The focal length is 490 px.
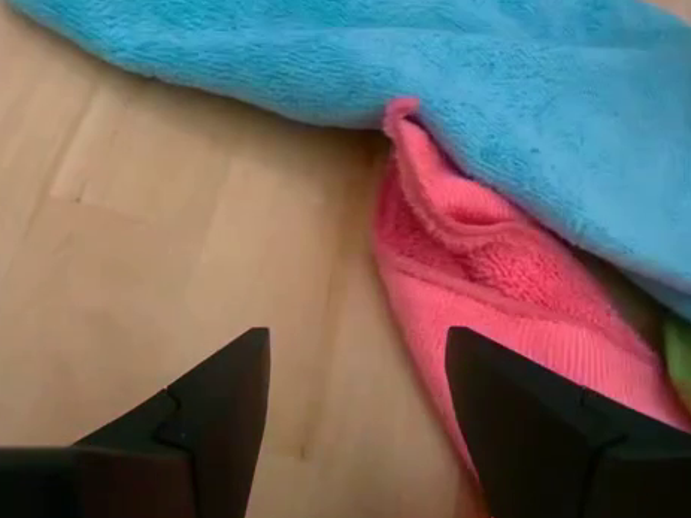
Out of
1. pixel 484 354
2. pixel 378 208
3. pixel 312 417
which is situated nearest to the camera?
pixel 484 354

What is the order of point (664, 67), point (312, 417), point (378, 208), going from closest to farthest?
point (312, 417) → point (378, 208) → point (664, 67)

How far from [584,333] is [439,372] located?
51mm

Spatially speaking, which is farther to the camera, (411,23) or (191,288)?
(411,23)

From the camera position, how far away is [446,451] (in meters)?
0.146

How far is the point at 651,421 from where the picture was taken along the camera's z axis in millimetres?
67

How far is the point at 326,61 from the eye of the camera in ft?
0.475

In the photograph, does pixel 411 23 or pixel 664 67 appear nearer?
pixel 411 23

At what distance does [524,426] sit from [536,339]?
0.083 m

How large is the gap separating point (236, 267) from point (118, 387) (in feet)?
0.150

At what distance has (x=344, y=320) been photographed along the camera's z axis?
149mm

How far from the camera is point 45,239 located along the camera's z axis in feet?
0.422

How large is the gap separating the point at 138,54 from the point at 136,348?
0.293 feet

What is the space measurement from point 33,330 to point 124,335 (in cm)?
2.2

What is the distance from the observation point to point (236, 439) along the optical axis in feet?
0.246

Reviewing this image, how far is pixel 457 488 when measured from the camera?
143 millimetres

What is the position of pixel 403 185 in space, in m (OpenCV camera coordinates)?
(0.018, -0.022, 0.150)

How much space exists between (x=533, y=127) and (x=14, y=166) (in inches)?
6.25

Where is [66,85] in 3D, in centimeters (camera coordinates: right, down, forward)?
(-8.7, -5.4, 14.5)

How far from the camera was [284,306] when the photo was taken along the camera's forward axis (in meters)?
0.144

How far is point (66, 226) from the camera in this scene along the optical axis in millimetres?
132

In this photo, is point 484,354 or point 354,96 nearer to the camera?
point 484,354

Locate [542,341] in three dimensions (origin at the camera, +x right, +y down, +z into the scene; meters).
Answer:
(0.061, 0.026, 0.153)
